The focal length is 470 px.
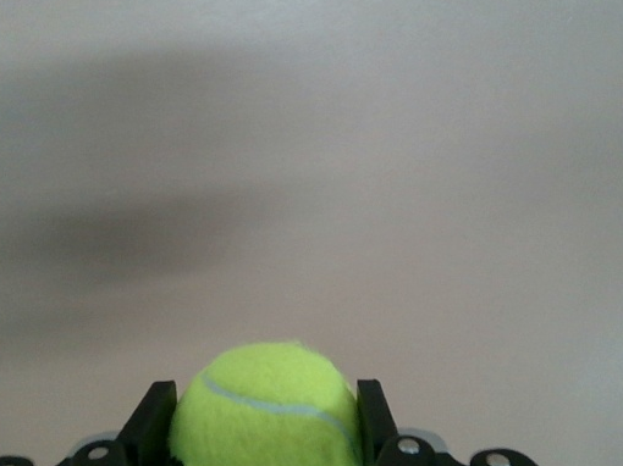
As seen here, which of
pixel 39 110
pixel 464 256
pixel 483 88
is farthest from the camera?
pixel 464 256

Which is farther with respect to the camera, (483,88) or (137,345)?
(137,345)

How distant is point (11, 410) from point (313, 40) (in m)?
0.464

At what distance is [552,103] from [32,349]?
54.3 cm

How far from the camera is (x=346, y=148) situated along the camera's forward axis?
42.0cm

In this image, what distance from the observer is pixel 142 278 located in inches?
17.17

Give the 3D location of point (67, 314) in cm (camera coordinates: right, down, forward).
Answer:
(-23.0, 7.7, 43.7)

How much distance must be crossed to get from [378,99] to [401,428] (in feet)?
1.308

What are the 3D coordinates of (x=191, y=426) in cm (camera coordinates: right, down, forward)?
(-3.3, 5.3, 13.0)

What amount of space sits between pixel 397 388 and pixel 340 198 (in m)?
0.251

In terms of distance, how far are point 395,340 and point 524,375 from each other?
0.607 ft

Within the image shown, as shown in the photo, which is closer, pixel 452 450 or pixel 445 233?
pixel 445 233

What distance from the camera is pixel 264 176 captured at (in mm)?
417

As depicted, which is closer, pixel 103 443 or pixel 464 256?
pixel 103 443

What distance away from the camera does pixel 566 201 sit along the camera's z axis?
48.6cm

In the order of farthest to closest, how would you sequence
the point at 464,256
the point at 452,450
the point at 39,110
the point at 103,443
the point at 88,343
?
the point at 452,450 → the point at 464,256 → the point at 88,343 → the point at 39,110 → the point at 103,443

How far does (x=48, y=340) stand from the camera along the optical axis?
1.458 ft

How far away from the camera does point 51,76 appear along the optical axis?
353 millimetres

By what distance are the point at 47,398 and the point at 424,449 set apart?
1.573 ft

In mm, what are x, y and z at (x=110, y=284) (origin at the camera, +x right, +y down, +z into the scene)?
(-187, 48, 433)

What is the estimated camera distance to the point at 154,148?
389mm

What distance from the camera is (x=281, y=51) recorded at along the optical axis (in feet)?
1.236

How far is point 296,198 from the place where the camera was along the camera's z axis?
431 mm
